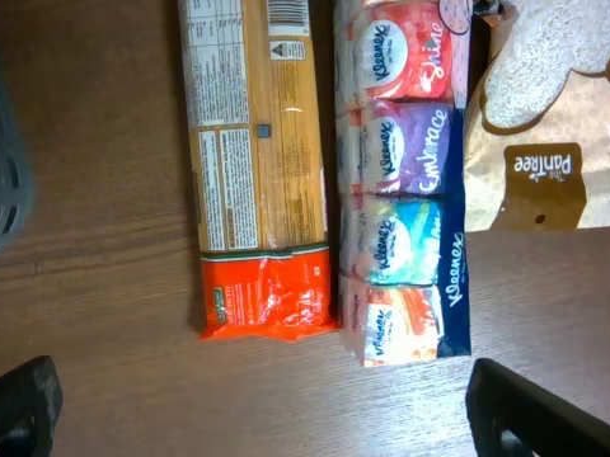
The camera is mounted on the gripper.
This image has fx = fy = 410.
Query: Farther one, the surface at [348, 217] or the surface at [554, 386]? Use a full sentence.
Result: Of the two, the surface at [348, 217] and the surface at [554, 386], the farther is the surface at [554, 386].
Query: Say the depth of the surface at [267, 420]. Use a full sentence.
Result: Looking through the camera, the surface at [267, 420] is about 0.308 m away.
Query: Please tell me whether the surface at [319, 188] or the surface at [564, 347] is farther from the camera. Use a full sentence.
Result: Comparing the surface at [319, 188] with the surface at [564, 347], the object at greater depth is the surface at [564, 347].
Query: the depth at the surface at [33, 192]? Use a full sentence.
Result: The photo places the surface at [33, 192] at a depth of 0.257 m.
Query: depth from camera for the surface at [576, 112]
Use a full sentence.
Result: The surface at [576, 112] appears at a camera distance of 0.317 m.
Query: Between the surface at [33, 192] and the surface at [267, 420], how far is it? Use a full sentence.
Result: Between the surface at [267, 420] and the surface at [33, 192], the distance is 0.233 m.
